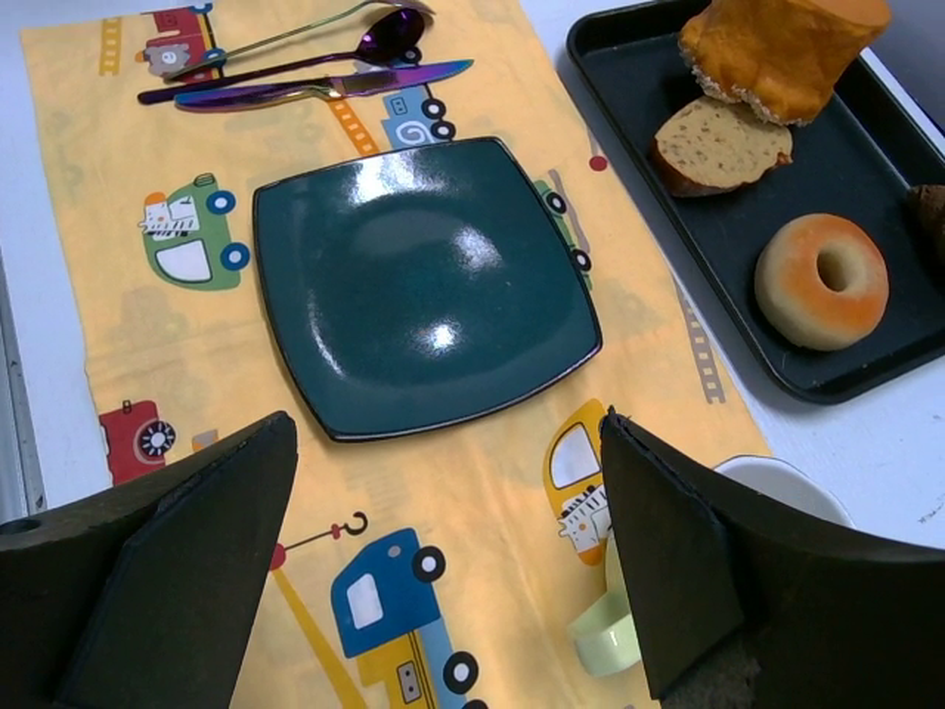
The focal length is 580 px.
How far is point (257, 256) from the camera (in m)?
0.337
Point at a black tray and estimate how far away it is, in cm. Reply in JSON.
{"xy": [864, 151], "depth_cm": 46.2}
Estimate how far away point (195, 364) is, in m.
0.330
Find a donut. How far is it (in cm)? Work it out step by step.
Position in the image: (821, 281)
Edge pixels: (775, 236), (870, 331)
Size in the image = √((870 - 775)² + (331 - 236)²) = 134 px
Physical size ≈ 8.4 cm
Distance from the camera = focal length · physical size / size in the image = 580 · 8.4 / 134 = 36.4 cm
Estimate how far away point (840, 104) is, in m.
0.479
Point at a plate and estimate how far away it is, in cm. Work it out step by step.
Position in the image: (424, 291)
Edge pixels: (271, 328), (567, 246)
Size in the image = √((567 - 271)² + (328 - 246)²) = 307 px
Physical size ≈ 18.6 cm
Distance from the camera = focal length · physical size / size in the image = 580 · 18.6 / 307 = 35.1 cm
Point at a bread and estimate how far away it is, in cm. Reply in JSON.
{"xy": [713, 148], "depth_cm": 41.2}
